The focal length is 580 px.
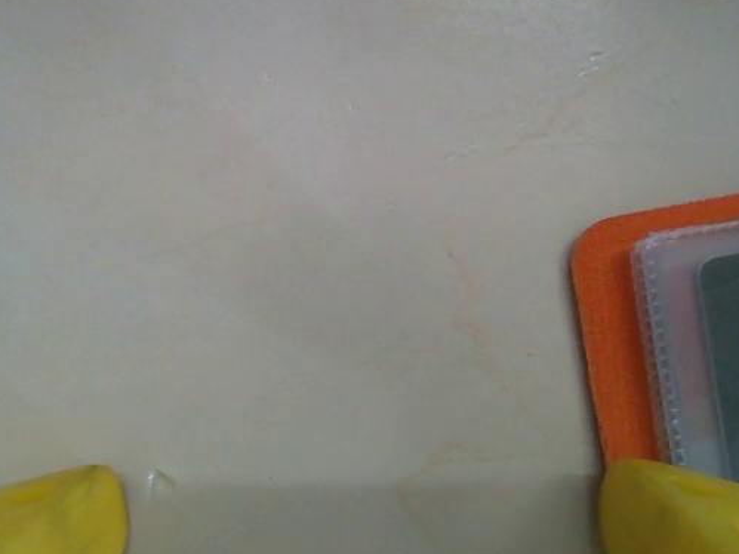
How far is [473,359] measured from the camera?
9.7 centimetres

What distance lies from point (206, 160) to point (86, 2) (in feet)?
0.106

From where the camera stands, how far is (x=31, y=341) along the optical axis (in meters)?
0.091

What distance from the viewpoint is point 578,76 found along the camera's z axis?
9.9 centimetres

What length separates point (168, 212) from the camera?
0.093 metres

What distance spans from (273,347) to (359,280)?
18 millimetres

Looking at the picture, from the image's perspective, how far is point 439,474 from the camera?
0.317ft

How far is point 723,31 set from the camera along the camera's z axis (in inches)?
3.97

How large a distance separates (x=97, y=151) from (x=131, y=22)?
0.071 ft

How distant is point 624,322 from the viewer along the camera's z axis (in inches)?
3.77

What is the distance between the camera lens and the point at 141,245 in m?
0.093

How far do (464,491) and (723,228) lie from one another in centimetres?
6.1

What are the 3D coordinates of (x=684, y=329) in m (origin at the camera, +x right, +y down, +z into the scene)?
(0.051, 0.008, 0.095)

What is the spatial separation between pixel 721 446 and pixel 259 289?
0.259 ft

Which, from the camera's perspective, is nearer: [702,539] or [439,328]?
[702,539]

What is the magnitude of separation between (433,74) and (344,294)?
39 millimetres

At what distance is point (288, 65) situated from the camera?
9.5 cm

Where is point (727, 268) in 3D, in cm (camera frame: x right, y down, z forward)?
(5.8, -0.1, 9.5)

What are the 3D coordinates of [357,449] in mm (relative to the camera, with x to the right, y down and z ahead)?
(-2, 28, 96)

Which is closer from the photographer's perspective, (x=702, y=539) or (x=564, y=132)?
(x=702, y=539)
